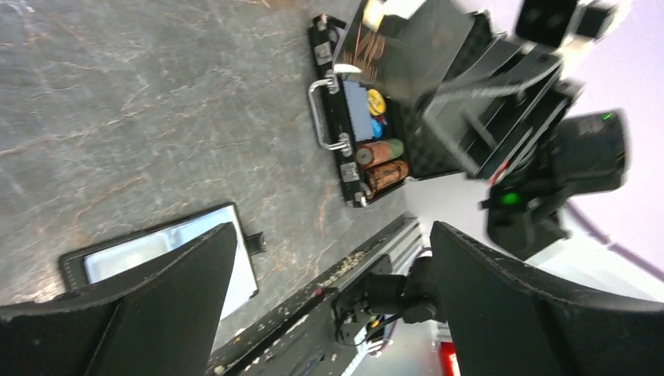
### What's the distance to the spot at (41,114) from the camera position in millimetres? A rough figure will do. Leave out the unit.
229

### How far into the scene is the spot at (463,229), counting from the camera in millimetres? A rough figure will do. Leave out the unit.
776

### Range to the spot at (521,312) in millimetres? A rough figure will do. Leave out the unit.
77

### Give me the range from the camera to the spot at (571,104). In millimetres, please. A rough figure will do. Leave out the unit.
258

### what's the gap in depth from the spot at (410,80) to the spot at (369,294)
In millimetres, please. A rough figure will do. Leave out the unit.
343

### The spot at (571,104) and the spot at (369,294): distance in millimetres? A rough figure will do. Leave out the unit.
382

